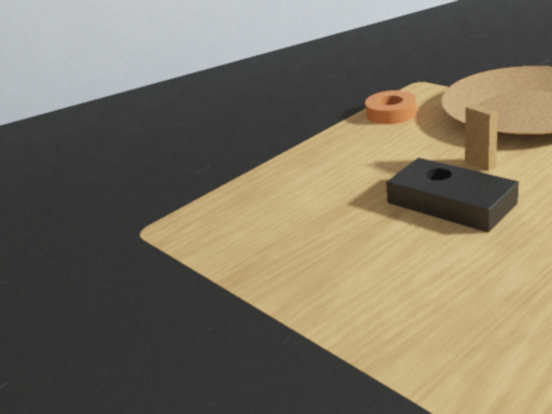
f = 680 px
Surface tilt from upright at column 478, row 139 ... 0°
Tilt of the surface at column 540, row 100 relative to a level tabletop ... 0°
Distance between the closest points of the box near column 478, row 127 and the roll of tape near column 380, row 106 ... 131 millimeters
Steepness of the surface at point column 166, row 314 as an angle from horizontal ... 0°
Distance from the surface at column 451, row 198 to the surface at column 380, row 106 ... 258 millimeters
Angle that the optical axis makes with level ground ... 30°
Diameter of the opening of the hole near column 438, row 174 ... 26 millimeters
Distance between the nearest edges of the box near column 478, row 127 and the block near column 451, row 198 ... 46 millimeters
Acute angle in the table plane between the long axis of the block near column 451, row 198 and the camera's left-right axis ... 42°
